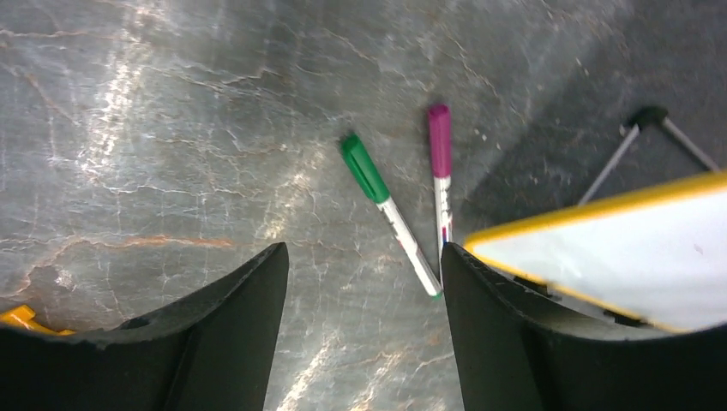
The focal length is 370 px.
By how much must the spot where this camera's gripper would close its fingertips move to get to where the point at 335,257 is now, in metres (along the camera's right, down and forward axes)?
(-0.020, 0.014, 0.086)

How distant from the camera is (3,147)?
0.508ft

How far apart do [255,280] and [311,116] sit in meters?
0.11

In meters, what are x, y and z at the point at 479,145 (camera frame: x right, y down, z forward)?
(0.068, -0.039, 0.231)

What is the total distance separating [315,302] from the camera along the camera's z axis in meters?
0.25

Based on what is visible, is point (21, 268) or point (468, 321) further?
point (21, 268)

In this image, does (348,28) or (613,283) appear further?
(613,283)

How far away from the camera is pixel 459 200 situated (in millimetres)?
247

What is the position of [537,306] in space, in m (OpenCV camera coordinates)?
(0.039, 0.023, 0.085)

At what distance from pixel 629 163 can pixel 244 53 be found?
0.28 meters

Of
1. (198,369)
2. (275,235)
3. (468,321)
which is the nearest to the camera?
(198,369)

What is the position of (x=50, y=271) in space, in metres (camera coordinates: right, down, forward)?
(-0.160, 0.033, 0.185)

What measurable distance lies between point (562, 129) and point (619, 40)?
2.38 inches

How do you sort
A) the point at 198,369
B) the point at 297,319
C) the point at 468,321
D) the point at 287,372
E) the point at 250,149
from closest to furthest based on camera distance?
the point at 198,369 < the point at 468,321 < the point at 250,149 < the point at 297,319 < the point at 287,372

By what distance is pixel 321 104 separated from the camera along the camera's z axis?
0.19 metres

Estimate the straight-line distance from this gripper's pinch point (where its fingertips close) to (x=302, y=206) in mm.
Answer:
75

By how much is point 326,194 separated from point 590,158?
0.639 ft

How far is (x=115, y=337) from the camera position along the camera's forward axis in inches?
2.44

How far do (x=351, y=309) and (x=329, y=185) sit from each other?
9.9cm

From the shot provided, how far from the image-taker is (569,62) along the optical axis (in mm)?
224

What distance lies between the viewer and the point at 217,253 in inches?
8.23

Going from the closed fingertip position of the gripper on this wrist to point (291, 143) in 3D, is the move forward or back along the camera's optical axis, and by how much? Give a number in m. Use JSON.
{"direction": "forward", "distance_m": 0.043}

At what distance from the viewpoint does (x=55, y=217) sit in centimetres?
17.4

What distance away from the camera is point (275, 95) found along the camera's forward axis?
18.0cm

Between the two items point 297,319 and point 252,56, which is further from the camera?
point 297,319

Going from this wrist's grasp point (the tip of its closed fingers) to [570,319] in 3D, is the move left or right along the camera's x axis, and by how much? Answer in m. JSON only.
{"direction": "right", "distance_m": 0.044}

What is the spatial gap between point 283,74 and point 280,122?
2.3 centimetres
